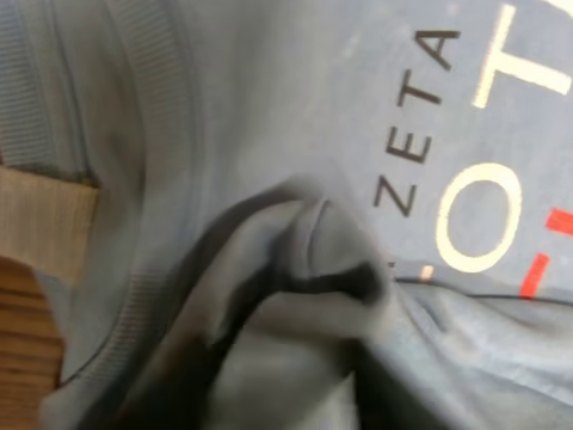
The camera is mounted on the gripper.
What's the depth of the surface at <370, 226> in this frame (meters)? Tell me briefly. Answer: Close to 0.132 metres.
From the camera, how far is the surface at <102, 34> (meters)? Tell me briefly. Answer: That's 0.105 metres.
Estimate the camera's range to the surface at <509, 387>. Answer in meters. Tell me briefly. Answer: 0.158 metres.
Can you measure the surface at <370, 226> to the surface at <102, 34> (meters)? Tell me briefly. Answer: Looks like 0.099 metres.
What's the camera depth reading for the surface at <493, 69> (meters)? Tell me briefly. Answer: About 0.126 metres from the camera.
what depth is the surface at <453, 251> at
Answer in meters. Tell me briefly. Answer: Depth: 0.140 metres.
